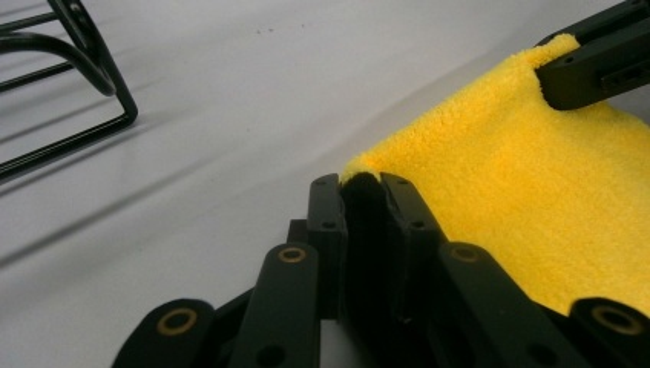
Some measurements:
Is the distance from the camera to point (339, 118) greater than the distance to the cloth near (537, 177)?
Yes.
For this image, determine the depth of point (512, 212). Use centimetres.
10.4 cm.
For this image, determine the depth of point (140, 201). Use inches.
4.3 in.
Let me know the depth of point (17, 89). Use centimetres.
11.6 cm.
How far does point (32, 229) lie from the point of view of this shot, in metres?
0.099 m.
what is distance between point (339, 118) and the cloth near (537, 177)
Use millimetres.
75 mm.
